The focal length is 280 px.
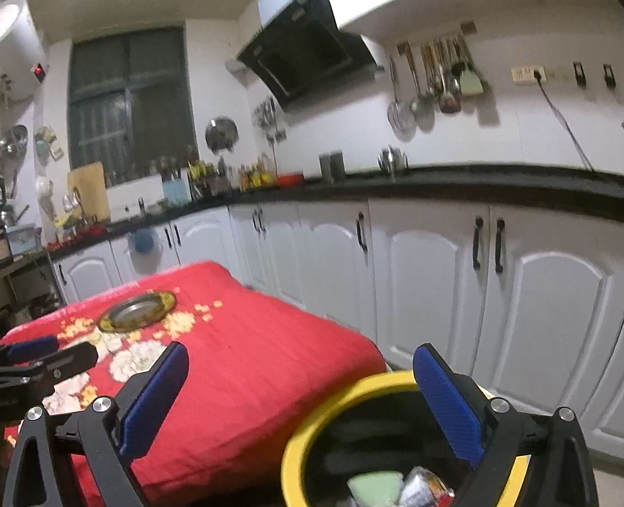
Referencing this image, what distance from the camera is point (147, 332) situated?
1.419 ft

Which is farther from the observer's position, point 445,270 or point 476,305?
point 445,270

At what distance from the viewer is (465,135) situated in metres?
0.996

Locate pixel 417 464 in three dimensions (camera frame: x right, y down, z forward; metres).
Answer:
(0.184, 0.351, 0.343)

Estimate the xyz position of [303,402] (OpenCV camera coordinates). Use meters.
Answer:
(-0.008, 0.169, 0.284)

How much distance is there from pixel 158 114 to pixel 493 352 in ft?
8.955

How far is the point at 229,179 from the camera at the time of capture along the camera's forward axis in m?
2.270

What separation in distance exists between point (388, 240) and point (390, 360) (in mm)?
456

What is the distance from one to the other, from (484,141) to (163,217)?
1788mm

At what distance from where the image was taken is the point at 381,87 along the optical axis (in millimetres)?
1236

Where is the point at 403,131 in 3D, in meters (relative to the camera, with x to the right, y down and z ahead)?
(0.457, -0.612, 1.241)

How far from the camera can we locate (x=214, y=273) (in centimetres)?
70.3

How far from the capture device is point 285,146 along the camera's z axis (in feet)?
6.772

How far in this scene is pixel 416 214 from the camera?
715 millimetres

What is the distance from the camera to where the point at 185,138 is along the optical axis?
2092 mm

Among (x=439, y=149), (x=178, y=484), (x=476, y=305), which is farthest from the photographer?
(x=439, y=149)

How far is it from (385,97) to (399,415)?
55.31 inches

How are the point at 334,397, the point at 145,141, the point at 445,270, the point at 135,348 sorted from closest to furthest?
1. the point at 334,397
2. the point at 135,348
3. the point at 445,270
4. the point at 145,141

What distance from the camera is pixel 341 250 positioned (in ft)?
3.344

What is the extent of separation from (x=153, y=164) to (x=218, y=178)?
0.595 meters

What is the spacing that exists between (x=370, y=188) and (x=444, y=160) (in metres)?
0.586

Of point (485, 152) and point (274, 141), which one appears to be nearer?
point (485, 152)

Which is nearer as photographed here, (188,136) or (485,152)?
(485,152)
